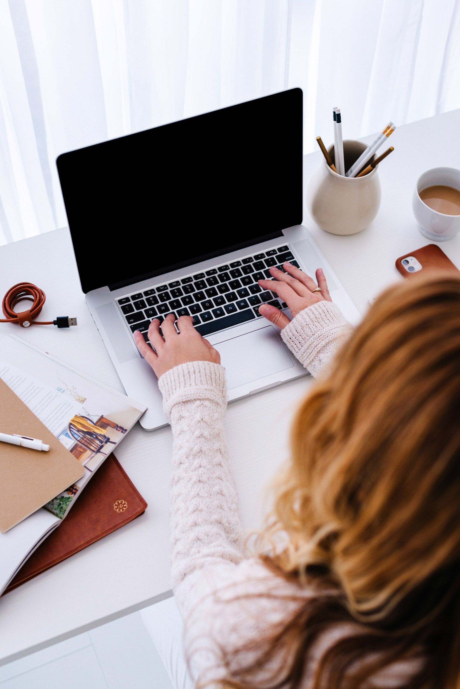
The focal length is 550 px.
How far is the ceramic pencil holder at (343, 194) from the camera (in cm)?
89.1
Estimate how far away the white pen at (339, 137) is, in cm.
85.7
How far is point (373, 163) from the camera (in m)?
0.851
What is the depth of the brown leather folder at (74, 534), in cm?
68.6
